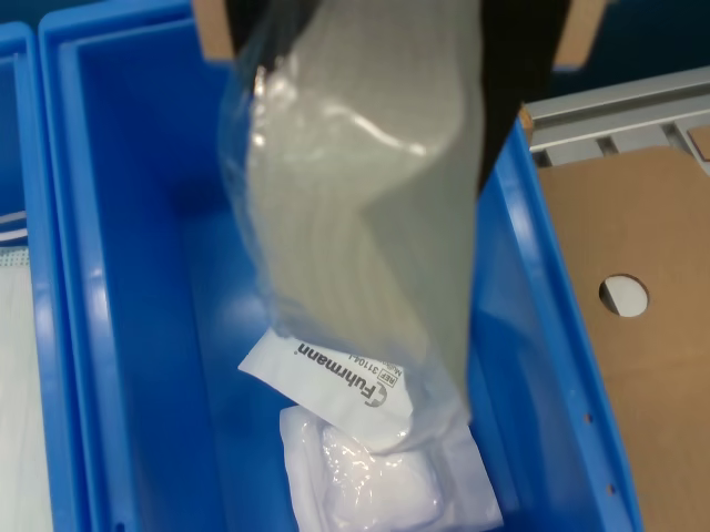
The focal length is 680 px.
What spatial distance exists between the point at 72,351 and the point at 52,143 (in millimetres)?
69

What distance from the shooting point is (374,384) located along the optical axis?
272 millimetres

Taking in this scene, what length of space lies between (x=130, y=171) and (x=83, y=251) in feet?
0.211

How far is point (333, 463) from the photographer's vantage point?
0.282m

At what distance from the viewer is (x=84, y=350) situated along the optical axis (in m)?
0.207

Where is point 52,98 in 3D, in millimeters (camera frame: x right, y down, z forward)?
(-101, -55, 229)

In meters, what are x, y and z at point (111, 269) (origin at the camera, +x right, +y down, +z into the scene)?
(-0.079, 0.002, 0.221)

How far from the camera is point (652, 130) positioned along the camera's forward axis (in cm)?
41.1

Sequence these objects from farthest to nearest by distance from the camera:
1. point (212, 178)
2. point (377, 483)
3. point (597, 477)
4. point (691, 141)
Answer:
1. point (691, 141)
2. point (212, 178)
3. point (377, 483)
4. point (597, 477)

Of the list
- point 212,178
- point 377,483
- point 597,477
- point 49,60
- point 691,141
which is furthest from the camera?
point 691,141

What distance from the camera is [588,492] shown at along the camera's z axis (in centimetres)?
19.9

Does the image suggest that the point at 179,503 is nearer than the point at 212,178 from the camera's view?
Yes

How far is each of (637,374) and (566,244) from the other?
3.06 inches

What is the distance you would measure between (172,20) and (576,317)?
0.168 m

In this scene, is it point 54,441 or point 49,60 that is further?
point 49,60

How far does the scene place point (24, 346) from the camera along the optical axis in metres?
0.312

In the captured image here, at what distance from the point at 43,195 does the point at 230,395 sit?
13.3 centimetres

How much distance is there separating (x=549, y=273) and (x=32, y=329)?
23.3cm

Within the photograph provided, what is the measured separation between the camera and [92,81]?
0.248 meters

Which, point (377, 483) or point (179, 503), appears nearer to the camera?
point (179, 503)

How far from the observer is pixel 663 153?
0.399 m

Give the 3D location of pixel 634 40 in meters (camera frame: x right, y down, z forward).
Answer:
(0.169, -0.137, 0.423)

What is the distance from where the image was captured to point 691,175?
15.35 inches
